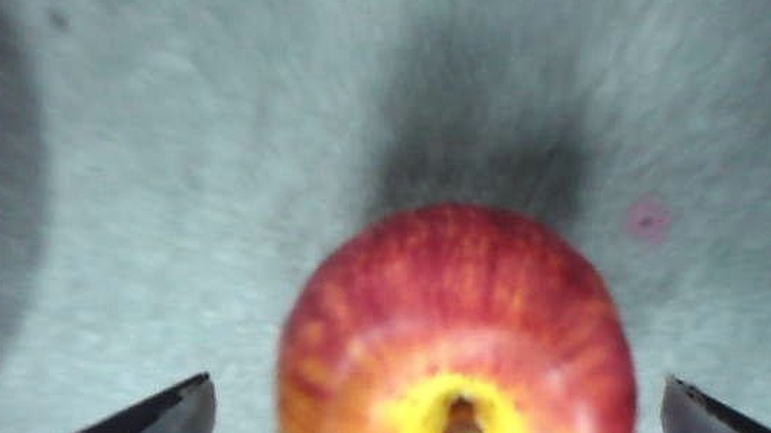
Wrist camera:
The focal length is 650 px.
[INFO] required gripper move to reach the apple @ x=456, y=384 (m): right 0.001, up 0.013, back 0.018
